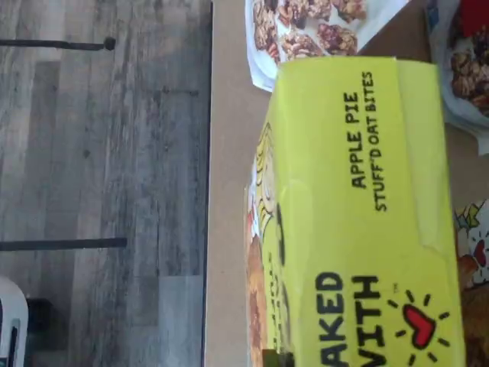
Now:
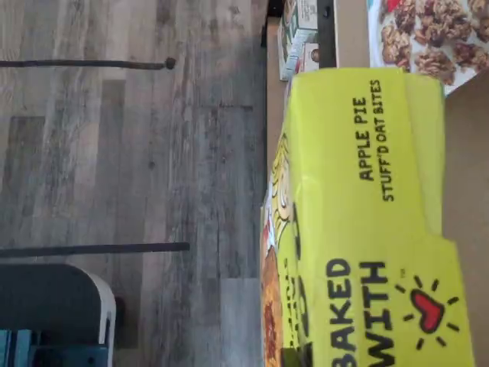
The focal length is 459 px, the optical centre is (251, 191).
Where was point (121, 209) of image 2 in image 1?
[53, 201]
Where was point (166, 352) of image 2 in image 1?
[98, 354]
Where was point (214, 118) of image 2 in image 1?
[156, 104]
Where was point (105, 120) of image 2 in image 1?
[36, 104]
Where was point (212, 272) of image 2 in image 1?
[150, 270]
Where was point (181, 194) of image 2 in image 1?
[119, 186]
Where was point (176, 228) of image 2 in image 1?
[113, 223]
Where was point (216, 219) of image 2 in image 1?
[156, 213]
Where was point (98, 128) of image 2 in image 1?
[28, 113]
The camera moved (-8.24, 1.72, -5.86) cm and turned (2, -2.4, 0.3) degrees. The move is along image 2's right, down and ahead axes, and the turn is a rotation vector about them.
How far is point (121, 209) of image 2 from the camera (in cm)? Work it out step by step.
In image 1: (53, 201)
Lens distortion: small
With the camera's turn undone = (53, 201) rotated by (-2, 2.4, -0.3) degrees = (75, 218)
Parallax in x = 75 − 121 = -46 px
Pixels from centre = 75 − 251 = -176 px
Depth = (focal length × move right − pixels from centre × move ahead) ÷ parallax = (459 × (-8.24) − (-176) × (-5.86)) ÷ (-46) = (-3782.16 − 1031.36) ÷ (-46) = -4813.52 ÷ (-46) = 104.6 cm
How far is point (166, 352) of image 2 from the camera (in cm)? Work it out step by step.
In image 1: (98, 354)
Lens distortion: small
With the camera's turn undone = (98, 354) rotated by (-2, 2.4, -0.3) degrees = (118, 371)
Parallax in x = 118 − 166 = -48 px
Pixels from centre = 118 − 251 = -133 px
Depth = (focal length × move right − pixels from centre × move ahead) ÷ parallax = (459 × (-8.24) − (-133) × (-5.86)) ÷ (-48) = (-3782.16 − 779.38) ÷ (-48) = -4561.54 ÷ (-48) = 95.0 cm
